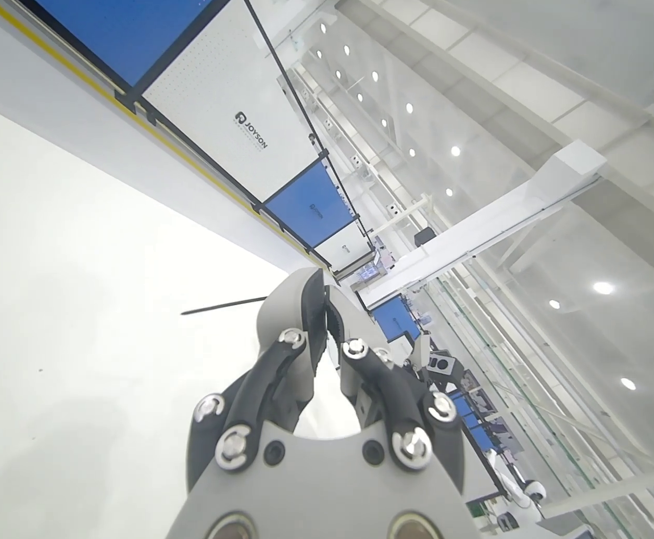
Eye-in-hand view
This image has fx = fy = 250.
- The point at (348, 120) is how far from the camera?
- Depth: 553.7 cm.
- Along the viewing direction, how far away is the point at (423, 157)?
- It's 465.0 cm away.
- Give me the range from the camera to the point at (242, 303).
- Estimated at 48.4 cm.
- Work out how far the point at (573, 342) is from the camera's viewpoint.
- Roughly 353.6 cm from the viewpoint.
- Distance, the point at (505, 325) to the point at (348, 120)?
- They're about 543.4 cm apart.
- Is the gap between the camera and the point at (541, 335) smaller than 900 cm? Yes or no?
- Yes.
